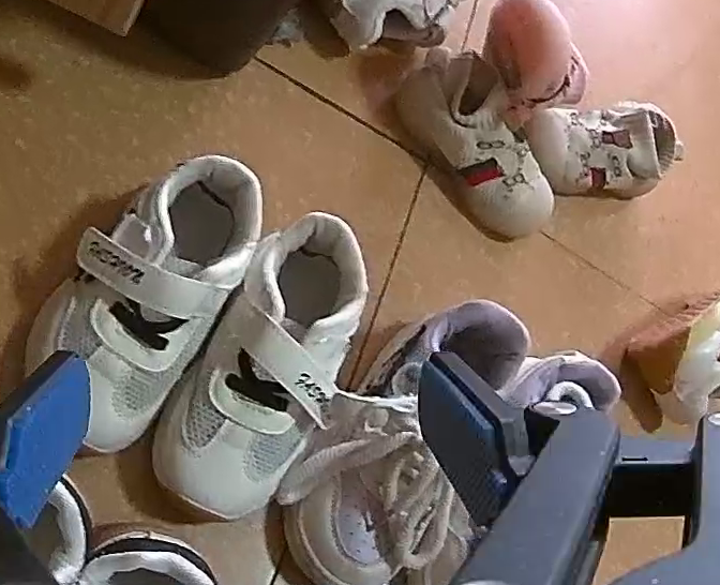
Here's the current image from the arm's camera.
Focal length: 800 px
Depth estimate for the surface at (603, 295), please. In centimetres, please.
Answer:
56.2 centimetres
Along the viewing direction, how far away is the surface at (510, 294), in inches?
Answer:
20.5 inches
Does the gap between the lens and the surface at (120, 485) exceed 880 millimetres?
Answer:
no
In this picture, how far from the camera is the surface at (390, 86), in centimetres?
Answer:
53.7 centimetres
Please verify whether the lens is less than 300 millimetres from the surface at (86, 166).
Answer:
no
